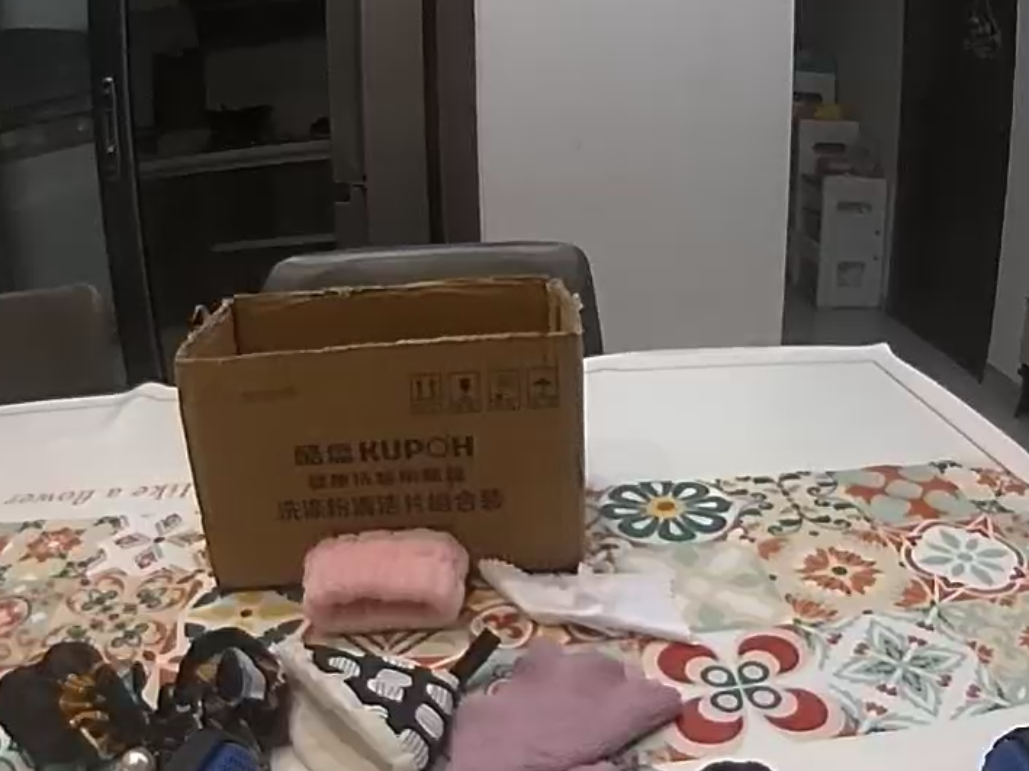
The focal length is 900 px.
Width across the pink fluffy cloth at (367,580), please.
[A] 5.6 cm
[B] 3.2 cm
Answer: A
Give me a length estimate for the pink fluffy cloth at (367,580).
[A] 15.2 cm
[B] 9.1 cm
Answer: B
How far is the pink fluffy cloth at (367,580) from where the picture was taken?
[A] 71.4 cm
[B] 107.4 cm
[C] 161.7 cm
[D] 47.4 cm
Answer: D
